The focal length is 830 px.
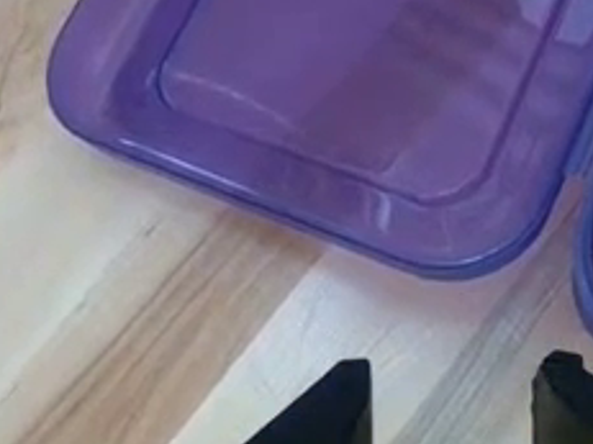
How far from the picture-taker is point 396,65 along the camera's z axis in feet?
0.75

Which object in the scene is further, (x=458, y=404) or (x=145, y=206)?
(x=145, y=206)

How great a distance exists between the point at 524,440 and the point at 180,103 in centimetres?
12.7

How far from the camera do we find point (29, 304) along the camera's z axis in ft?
0.75

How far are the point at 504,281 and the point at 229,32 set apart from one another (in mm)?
103

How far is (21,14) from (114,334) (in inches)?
4.03

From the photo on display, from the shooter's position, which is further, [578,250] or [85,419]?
[85,419]

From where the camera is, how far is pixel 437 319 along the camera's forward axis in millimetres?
208

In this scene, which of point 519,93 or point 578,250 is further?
point 519,93

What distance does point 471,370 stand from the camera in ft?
0.67

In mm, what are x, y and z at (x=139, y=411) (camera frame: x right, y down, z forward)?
(-39, 49, 216)

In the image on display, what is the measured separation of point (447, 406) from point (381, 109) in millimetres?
81

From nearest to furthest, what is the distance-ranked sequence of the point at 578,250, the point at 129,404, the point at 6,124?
the point at 578,250 → the point at 129,404 → the point at 6,124

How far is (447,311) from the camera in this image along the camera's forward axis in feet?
0.68

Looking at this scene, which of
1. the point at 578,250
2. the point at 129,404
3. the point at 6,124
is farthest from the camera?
the point at 6,124

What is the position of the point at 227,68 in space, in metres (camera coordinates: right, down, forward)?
(-0.019, -0.042, 0.235)

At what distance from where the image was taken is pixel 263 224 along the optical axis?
22.4 centimetres

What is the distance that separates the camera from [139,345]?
221 mm

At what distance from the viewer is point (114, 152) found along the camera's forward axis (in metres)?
0.23

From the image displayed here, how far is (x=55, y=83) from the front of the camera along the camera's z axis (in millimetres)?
239

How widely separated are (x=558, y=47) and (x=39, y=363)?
0.16 metres

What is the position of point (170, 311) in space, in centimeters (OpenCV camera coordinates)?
(-3.2, 2.4, 22.2)

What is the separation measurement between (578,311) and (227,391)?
9.0cm
